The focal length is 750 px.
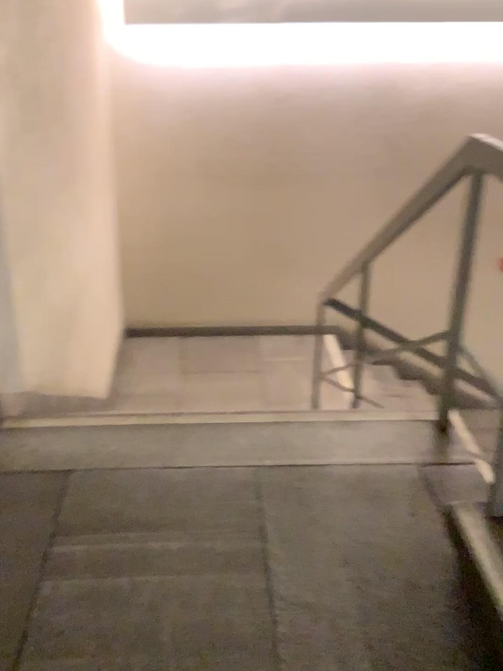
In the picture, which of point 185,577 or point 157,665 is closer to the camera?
point 157,665

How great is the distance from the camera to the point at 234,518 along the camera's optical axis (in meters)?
2.06

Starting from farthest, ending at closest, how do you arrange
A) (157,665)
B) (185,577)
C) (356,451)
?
(356,451), (185,577), (157,665)

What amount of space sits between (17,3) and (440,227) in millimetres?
1694

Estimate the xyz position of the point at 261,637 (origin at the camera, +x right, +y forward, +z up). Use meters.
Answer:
(0.02, 1.68, -0.67)

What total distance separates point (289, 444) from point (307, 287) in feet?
4.47

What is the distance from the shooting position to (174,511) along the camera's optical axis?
6.83ft

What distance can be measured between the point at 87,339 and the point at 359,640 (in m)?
2.21

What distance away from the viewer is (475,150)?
2217 millimetres

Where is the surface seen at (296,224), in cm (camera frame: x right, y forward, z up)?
(21, 354, 52)

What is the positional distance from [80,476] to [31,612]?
0.55 metres

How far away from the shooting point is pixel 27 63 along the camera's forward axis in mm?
2531

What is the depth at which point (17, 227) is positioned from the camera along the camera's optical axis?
7.93 feet

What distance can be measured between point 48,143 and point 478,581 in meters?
2.31

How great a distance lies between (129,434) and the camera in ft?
7.93

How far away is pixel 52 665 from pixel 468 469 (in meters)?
1.32

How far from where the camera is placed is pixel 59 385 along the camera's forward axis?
338cm

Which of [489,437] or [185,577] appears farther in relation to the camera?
[489,437]

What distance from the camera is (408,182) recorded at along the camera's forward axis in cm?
279

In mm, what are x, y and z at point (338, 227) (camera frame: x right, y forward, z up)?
(404, 3484, 498)

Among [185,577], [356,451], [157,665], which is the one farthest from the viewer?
[356,451]

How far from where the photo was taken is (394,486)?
2198 mm
